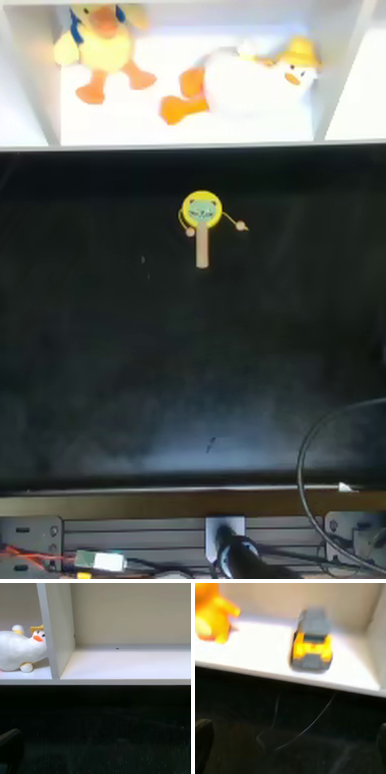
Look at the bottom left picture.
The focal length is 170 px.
For a straight-on approach to the divider at (57,630), shift the end effector 9.1cm to the left and 0.5cm up.
Along the gripper's pointing direction, the divider at (57,630) lies ahead of the fingertips by 23.7cm.
